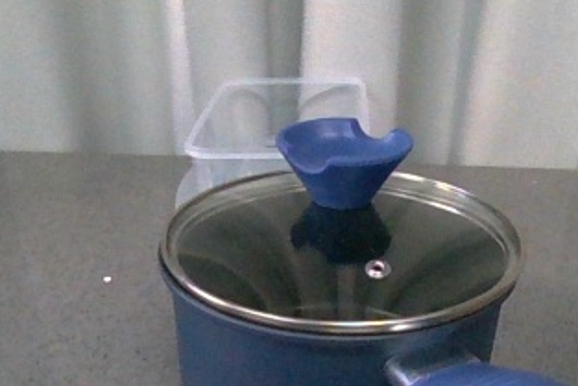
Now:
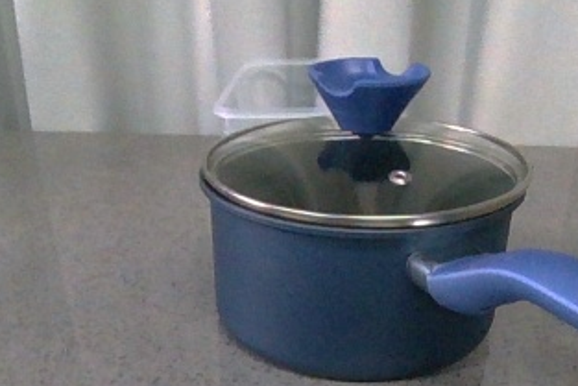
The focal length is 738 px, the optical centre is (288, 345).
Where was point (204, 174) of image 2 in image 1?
[162, 252]
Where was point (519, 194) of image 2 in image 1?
[510, 282]
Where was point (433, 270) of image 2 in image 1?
[412, 382]
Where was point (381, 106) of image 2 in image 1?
[358, 182]
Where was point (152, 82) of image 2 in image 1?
[125, 98]
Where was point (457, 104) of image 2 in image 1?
[447, 126]
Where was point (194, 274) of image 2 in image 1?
[161, 337]
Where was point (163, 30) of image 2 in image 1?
[136, 44]
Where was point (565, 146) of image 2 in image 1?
[562, 169]
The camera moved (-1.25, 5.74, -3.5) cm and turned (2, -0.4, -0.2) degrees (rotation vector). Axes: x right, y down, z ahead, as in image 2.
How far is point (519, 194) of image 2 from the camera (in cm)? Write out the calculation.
In image 1: (510, 282)
Lens distortion: small
Corrected for the turn = (510, 282) rotated by (-2, 0.4, 0.2) degrees = (515, 309)
Shift in y = 309 - 194 = 115 px
Pixels from centre = 309 - 345 = -36 px
Depth = (focal length * move down - pixels from centre * move ahead) / shift = (738 * 5.74 - (-36) * (-3.5)) / 115 = (4236.12 - 126) / 115 = 4110.12 / 115 = 35.7 cm
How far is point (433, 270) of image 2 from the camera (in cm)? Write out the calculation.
In image 1: (412, 382)
Lens distortion: small
Corrected for the turn = (412, 382) rotated by (-2, 0.4, 0.2) degrees = (417, 408)
Shift in y = 408 - 270 = 138 px
Pixels from centre = 408 - 345 = 63 px
Depth = (focal length * move down - pixels from centre * move ahead) / shift = (738 * 5.74 - 63 * (-3.5)) / 138 = (4236.12 - (-220.5)) / 138 = 4456.62 / 138 = 32.3 cm
